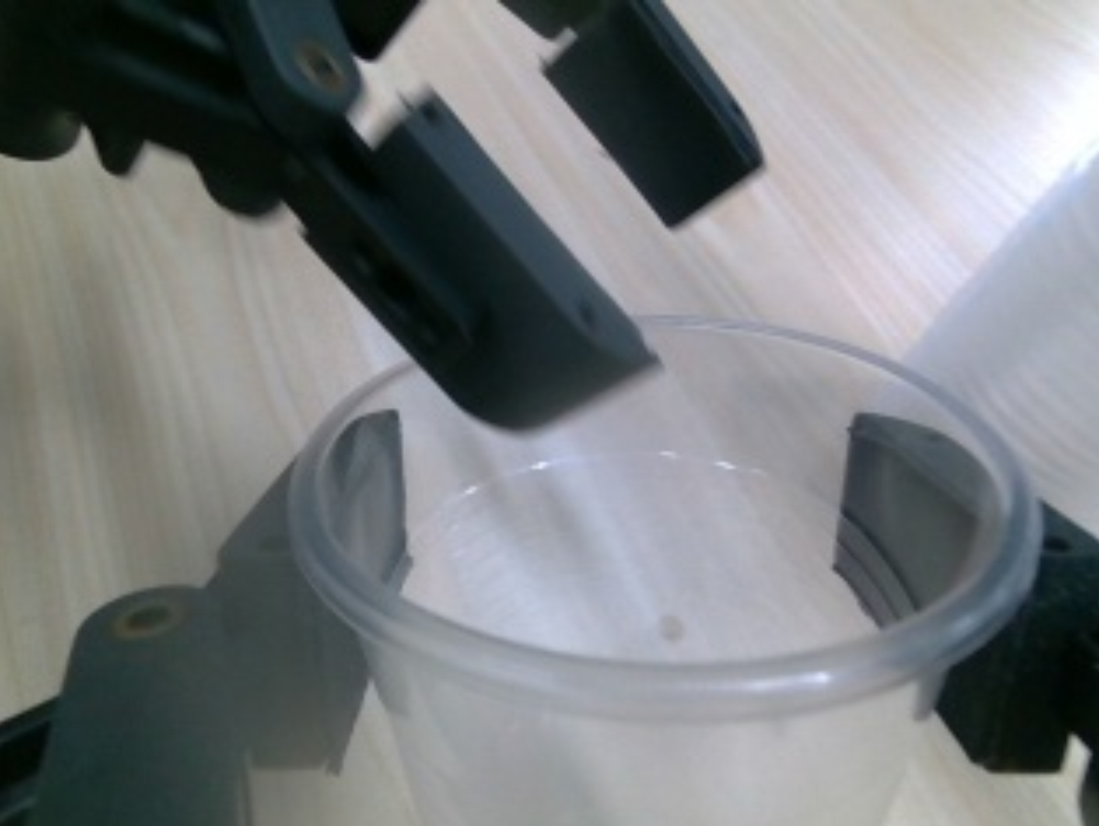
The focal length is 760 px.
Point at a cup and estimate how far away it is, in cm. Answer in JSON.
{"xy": [701, 705], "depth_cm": 5.8}
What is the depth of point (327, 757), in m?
0.076
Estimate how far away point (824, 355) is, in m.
0.119
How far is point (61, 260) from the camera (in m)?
0.216
